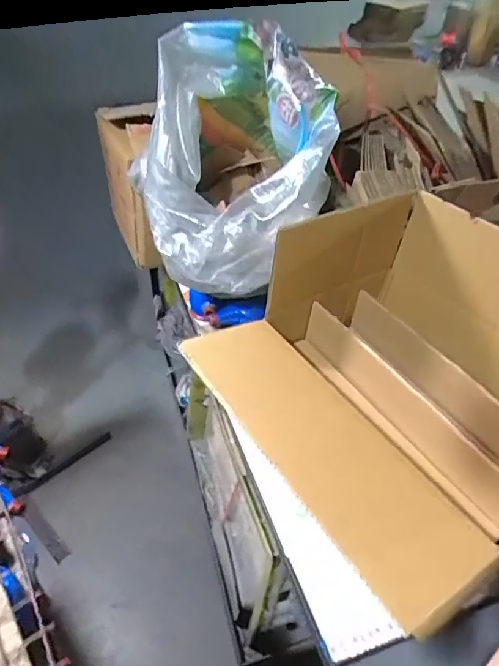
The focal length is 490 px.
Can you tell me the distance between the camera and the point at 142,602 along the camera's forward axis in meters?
1.176

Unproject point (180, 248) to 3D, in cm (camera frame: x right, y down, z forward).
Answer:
(-12.4, -15.0, 86.9)

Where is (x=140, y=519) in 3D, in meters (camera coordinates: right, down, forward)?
(-0.294, 0.504, 1.319)

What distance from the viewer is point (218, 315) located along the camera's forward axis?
3.370 ft

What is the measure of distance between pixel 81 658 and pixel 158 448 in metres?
0.521

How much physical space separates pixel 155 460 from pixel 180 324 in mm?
416

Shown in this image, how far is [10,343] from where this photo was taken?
1782mm

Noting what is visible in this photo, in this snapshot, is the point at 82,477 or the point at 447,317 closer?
the point at 447,317

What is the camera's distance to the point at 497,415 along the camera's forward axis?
0.653 m

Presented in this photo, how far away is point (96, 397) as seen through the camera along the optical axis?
4.942 ft

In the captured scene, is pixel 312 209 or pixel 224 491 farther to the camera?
pixel 224 491

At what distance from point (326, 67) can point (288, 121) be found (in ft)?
0.911

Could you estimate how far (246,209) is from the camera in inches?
33.47

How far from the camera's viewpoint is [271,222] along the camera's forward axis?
0.835 m

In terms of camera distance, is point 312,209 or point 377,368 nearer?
point 377,368

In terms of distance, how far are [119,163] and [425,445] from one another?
35.45 inches

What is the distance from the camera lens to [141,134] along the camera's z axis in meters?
1.065

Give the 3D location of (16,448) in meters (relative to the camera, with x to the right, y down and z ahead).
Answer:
(-0.656, 0.325, 1.372)

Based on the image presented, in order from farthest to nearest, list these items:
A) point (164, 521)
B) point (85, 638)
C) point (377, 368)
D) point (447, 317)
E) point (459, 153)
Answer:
point (164, 521)
point (85, 638)
point (459, 153)
point (447, 317)
point (377, 368)

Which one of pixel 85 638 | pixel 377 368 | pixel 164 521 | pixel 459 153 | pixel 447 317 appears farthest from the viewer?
pixel 164 521

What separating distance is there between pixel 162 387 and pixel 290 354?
35.48 inches

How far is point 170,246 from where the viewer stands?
0.880 metres

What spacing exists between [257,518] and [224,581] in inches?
12.40
